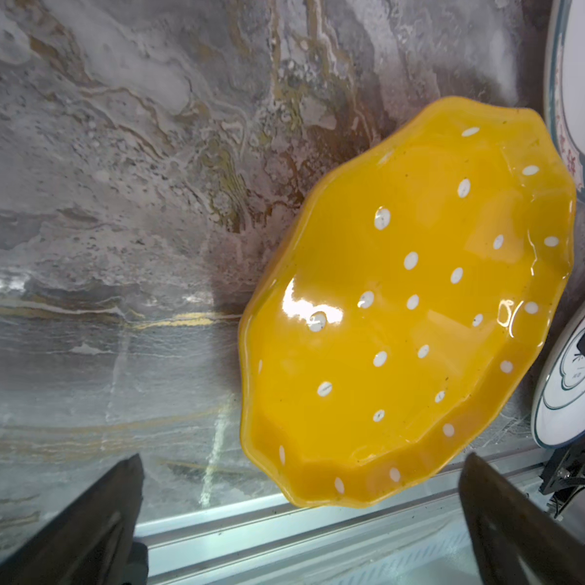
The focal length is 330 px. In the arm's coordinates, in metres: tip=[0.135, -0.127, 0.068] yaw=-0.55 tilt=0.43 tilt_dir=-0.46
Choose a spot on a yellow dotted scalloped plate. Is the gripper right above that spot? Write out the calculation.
Yellow dotted scalloped plate: at (393, 327)
Going straight down, the gripper lands at: (254, 387)
Error right in the picture ~ 0.078 m
Error up in the picture ~ -0.001 m
Picture right, in the arm's axes = (cos(yaw), sin(yaw)) = (cos(-0.55), sin(-0.55)) = (0.853, -0.523)
Picture up, in the arm's axes = (-sin(yaw), cos(yaw)) = (0.523, 0.853)
Move = error right * picture right + error up * picture up = 0.078 * (0.853, -0.523) + (-0.001) * (0.523, 0.853) = (0.066, -0.042) m
Target = tip + move = (0.135, -0.127) + (0.066, -0.042) = (0.201, -0.169) m
Length of the move = sqrt(0.066**2 + (-0.042)**2) = 0.078 m
Lined up (within 0.02 m)? 0.078 >= 0.02, so no
